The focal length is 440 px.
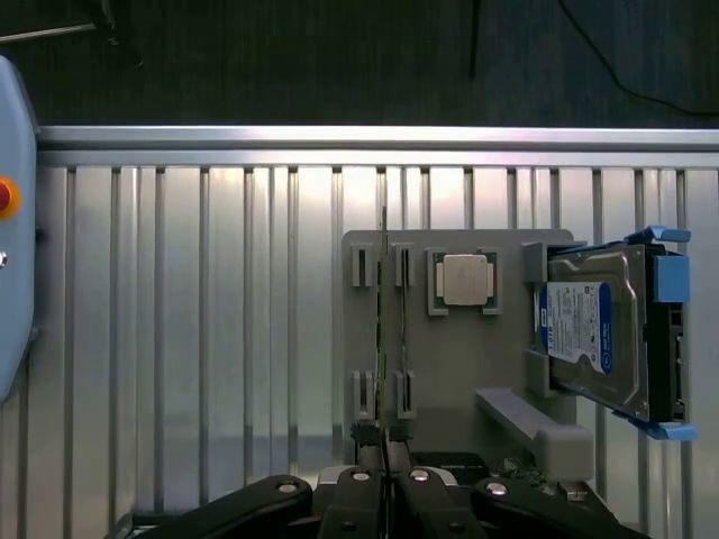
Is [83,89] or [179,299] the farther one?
[83,89]

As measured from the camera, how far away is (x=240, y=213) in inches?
15.64

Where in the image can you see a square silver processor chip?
(465, 277)

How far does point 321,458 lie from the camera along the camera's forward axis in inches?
15.43

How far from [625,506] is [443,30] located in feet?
4.21

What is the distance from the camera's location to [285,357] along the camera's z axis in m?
0.39

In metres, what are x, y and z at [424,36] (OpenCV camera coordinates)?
(0.191, -0.696, 1.282)

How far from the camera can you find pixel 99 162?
39.4cm

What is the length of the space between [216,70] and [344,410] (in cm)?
118.4

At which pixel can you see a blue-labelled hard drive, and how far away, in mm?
[594,338], 293 mm

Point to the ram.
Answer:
[385,326]

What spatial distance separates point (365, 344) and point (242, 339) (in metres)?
0.11

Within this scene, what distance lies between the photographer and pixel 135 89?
1.25 meters

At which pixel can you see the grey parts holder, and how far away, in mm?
(472, 372), 389 mm

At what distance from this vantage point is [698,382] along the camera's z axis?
0.41 metres

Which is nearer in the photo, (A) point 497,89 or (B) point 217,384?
(B) point 217,384

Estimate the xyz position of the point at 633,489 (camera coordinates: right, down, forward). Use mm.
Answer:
(251, 196, 400)

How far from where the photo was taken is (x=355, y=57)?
1270 mm

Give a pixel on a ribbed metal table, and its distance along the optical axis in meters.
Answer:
[225, 338], 0.393 meters

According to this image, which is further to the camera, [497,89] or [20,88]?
[497,89]

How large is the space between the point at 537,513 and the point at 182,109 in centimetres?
137.2

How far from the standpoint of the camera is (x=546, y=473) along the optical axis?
25.4cm
